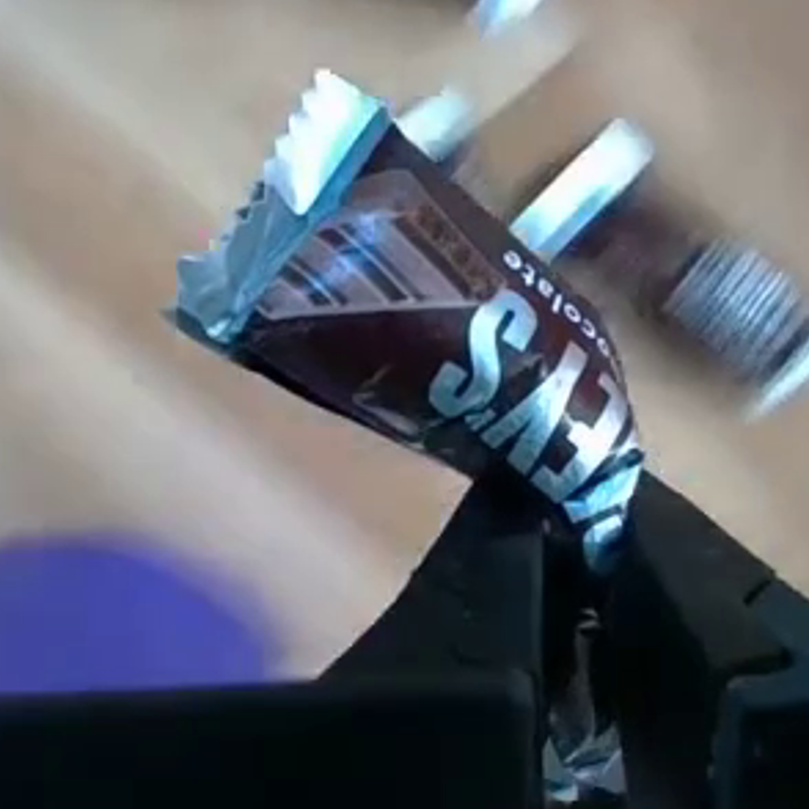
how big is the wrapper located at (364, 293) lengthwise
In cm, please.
4.3 centimeters
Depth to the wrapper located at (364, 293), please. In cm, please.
7.9 centimeters
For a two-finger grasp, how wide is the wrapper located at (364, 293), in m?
0.024 meters
